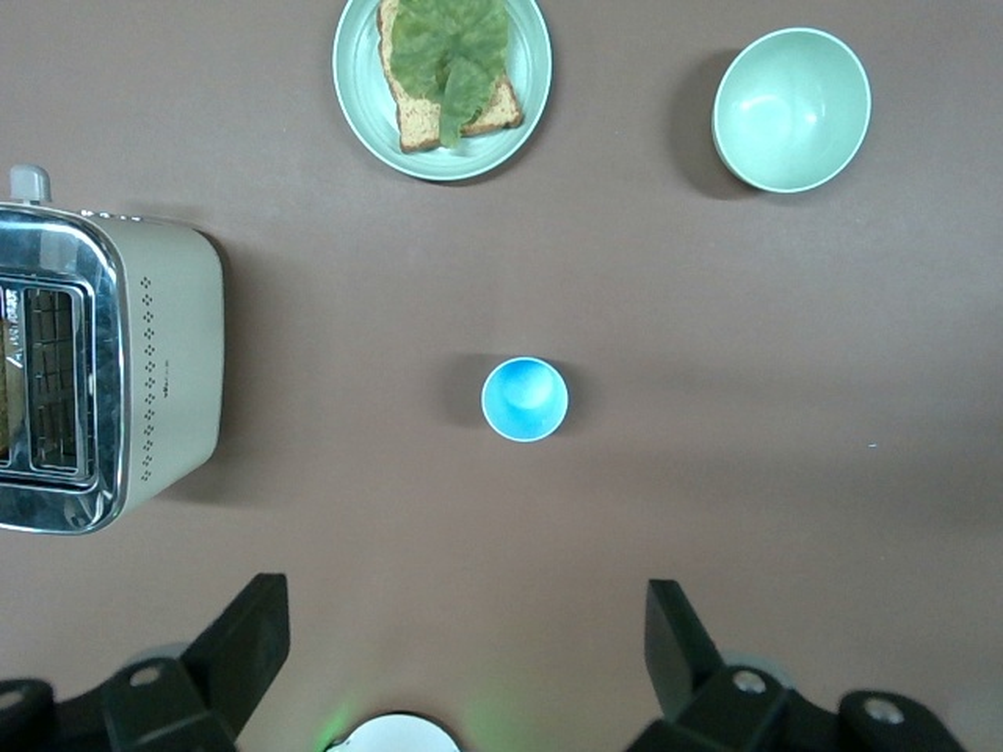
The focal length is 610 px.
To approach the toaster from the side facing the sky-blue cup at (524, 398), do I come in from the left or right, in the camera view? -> right
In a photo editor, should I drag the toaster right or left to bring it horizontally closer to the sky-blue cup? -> right
